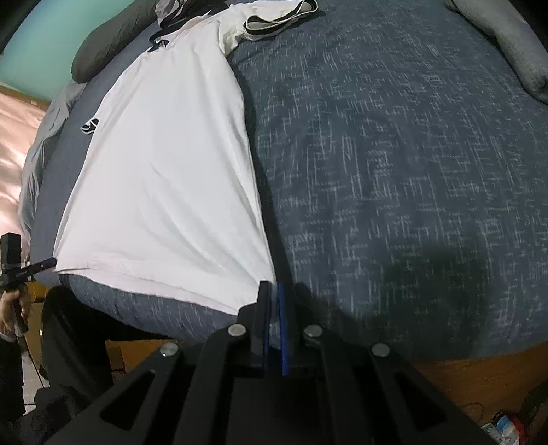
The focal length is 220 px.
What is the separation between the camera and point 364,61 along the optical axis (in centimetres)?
16.7

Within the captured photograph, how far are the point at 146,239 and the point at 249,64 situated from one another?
25.9cm

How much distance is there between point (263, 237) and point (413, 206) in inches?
3.92

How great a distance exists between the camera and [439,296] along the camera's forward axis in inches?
3.73

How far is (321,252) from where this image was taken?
13.1cm

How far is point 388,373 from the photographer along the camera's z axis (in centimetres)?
5.1

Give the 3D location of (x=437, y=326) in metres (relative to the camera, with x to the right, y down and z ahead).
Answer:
(0.097, 0.060, 0.090)

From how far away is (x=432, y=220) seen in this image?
0.356ft

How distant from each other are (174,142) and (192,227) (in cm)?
11.9

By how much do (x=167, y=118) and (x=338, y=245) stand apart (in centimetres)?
27.1

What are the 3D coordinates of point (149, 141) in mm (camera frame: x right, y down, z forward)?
(-169, -112, 246)

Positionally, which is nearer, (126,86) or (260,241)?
(260,241)

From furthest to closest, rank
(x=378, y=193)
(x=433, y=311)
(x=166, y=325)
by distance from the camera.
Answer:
1. (x=166, y=325)
2. (x=378, y=193)
3. (x=433, y=311)

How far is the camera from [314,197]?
143 mm

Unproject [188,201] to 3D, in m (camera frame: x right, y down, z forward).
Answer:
(-0.076, -0.019, 0.184)

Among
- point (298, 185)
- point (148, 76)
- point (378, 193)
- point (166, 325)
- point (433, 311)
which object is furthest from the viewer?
point (148, 76)

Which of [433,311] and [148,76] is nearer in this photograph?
[433,311]

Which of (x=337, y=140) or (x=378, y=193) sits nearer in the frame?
(x=378, y=193)

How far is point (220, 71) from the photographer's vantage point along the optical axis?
0.237m

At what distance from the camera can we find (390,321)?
0.104m

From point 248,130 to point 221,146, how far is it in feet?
0.096

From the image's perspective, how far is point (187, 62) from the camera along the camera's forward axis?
0.277m

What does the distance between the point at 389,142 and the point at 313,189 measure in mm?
69
